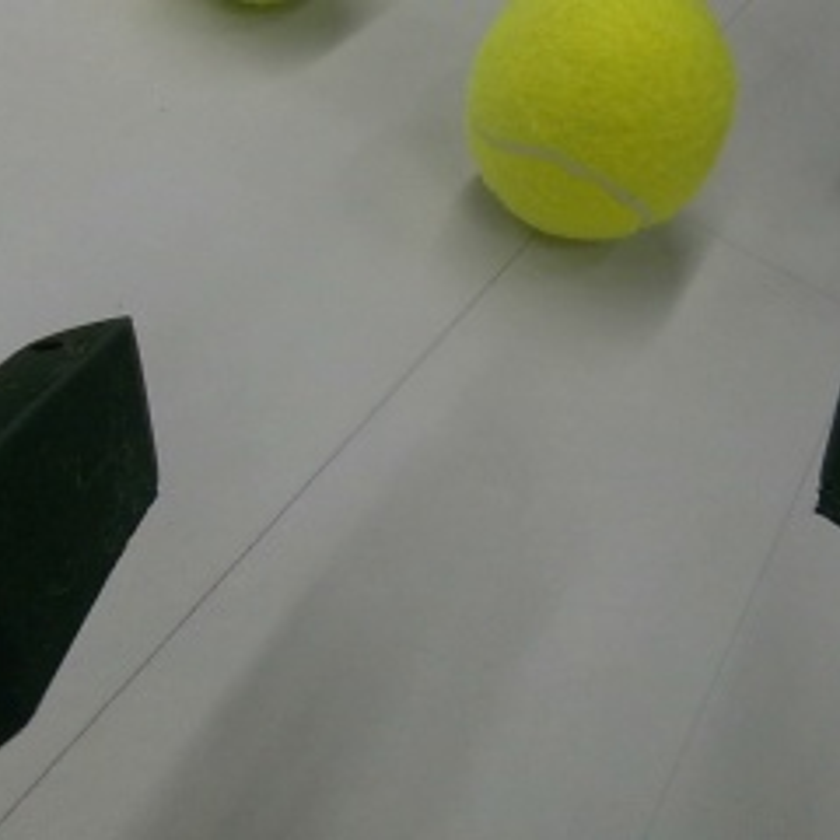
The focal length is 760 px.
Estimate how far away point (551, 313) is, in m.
0.200
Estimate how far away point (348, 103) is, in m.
0.235
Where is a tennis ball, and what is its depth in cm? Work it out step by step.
Location: (603, 75)
Edge pixels: (467, 120), (729, 120)
Size in pixels = 729 - 467 = 262 px
True size ≈ 6.2 cm
Distance = focal length × true size / size in pixels = 760 × 6.2 / 262 = 18.0 cm
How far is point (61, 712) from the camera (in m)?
0.131
